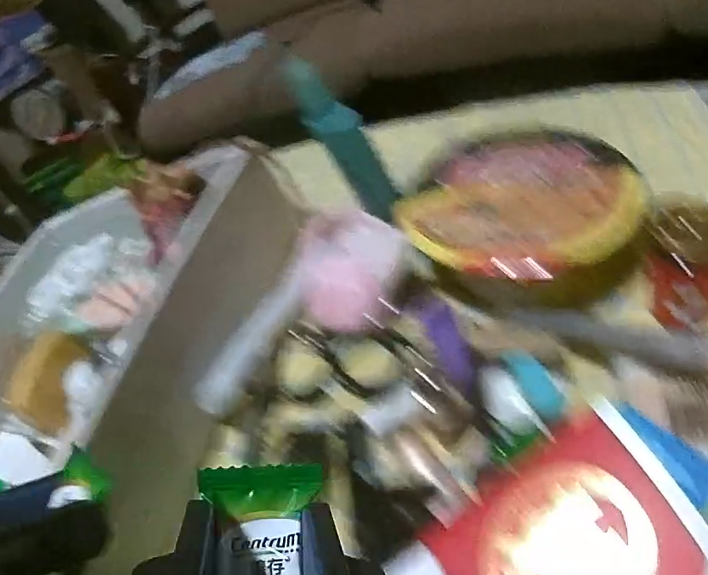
- Estimate the real-world distance between the point at column 566, row 555 and the round tin at column 532, row 216. Measure in metres. Just the number.
= 0.197
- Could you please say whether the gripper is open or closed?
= The gripper's jaws are apart, with a small packet between them.
- Quick one: depth of the round tin at column 532, row 216? Measure in metres. Just the number.
= 0.310
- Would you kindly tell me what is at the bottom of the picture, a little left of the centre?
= A green and white Centrum packet
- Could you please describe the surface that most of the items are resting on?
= They are on a cluttered, pale yellowish surface.
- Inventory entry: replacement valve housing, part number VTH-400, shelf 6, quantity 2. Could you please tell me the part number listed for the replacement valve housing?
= VTH-400
- So how much further back is pixel column 463, row 371 than the point at column 566, row 555, then? Measure in metres. Just the number.
= 0.064
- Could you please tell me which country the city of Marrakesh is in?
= Marrakesh is in Morocco.
